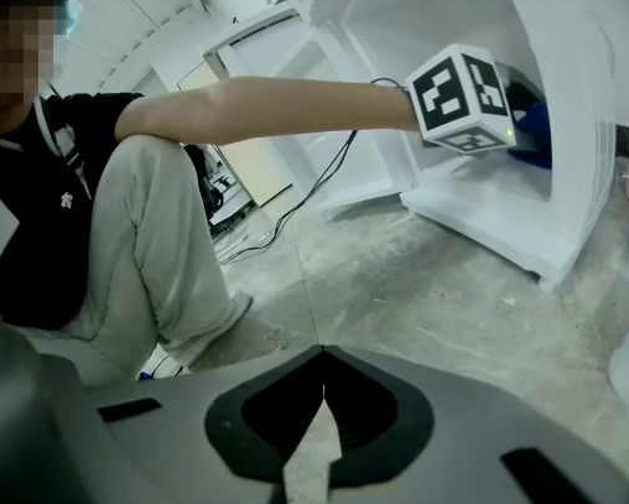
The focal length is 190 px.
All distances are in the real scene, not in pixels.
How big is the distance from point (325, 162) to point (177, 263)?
41.4cm

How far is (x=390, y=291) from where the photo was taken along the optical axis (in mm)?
258

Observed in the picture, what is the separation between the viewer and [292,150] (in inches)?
18.72

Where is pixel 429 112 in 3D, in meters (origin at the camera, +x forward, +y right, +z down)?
(0.131, 0.103, -0.129)

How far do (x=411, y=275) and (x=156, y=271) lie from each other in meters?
0.433

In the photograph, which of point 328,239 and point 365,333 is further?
point 328,239

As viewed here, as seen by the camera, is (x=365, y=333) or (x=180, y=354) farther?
(x=180, y=354)

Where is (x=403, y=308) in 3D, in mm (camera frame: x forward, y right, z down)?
(225, 116, 75)

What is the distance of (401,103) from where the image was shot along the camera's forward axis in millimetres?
163

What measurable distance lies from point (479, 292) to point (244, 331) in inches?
16.89

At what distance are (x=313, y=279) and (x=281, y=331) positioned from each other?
12.8 centimetres

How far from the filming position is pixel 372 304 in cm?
26.1

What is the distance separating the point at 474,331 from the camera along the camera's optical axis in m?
0.149

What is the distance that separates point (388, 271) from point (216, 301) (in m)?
0.368

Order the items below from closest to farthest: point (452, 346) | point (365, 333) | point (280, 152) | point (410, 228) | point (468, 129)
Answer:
point (468, 129) < point (452, 346) < point (365, 333) < point (410, 228) < point (280, 152)

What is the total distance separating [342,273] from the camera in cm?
35.6

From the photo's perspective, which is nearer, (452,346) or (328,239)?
(452,346)

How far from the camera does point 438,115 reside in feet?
0.406

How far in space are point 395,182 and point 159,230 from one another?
44.7cm

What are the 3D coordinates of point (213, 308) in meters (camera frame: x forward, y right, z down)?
(0.389, -0.232, 0.129)

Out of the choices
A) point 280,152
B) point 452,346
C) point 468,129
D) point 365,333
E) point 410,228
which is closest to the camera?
point 468,129

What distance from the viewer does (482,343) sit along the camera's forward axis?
135mm

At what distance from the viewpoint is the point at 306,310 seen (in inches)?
13.05
